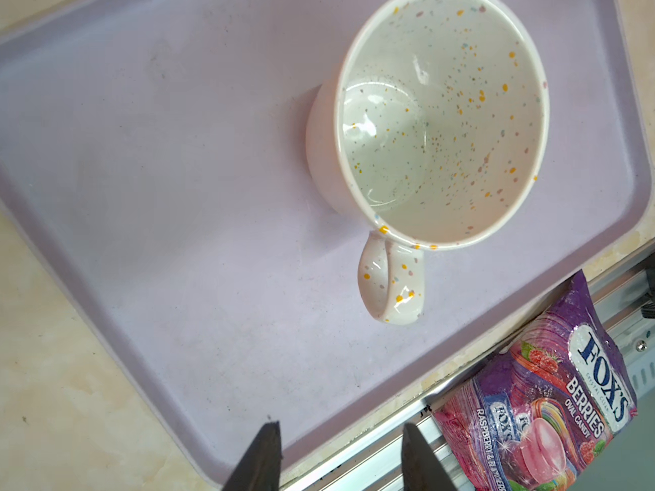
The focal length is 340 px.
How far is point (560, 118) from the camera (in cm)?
24.6
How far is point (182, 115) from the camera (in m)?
0.188
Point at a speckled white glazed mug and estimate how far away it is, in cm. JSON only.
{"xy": [429, 121], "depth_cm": 21.7}
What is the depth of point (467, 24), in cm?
13.3
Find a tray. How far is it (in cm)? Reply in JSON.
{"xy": [127, 115], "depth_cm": 18.1}
